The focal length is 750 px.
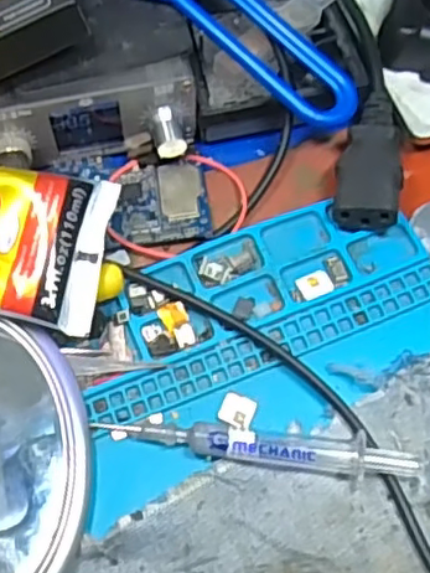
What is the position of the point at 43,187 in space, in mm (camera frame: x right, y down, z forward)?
(-60, -34, 256)

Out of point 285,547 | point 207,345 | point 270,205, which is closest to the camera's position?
point 285,547

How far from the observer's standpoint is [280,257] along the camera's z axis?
0.916 feet

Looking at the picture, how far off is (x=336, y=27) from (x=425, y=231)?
0.098m

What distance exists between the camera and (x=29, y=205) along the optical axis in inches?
10.00

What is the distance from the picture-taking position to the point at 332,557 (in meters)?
0.239

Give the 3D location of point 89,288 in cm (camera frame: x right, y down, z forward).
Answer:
(-4.3, 0.1, 25.5)

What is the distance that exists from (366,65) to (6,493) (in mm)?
212

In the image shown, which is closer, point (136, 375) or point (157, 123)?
point (136, 375)

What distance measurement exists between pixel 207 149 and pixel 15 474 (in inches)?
6.06

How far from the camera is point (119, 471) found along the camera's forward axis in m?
0.252

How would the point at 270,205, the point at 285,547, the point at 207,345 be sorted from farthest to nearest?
the point at 270,205
the point at 207,345
the point at 285,547

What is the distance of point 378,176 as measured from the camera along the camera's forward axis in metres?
0.275

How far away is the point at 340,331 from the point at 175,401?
0.063 meters

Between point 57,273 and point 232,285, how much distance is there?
0.210ft

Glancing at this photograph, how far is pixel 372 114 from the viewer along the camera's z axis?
294 mm

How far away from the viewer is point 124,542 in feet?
0.775

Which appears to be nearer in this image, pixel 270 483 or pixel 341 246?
pixel 270 483

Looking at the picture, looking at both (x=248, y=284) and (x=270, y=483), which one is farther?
(x=248, y=284)

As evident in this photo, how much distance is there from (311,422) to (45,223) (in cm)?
11.3

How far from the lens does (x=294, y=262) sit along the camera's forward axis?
0.278 meters

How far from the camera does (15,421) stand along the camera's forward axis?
247 millimetres

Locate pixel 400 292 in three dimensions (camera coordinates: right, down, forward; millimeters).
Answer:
(67, 2, 275)
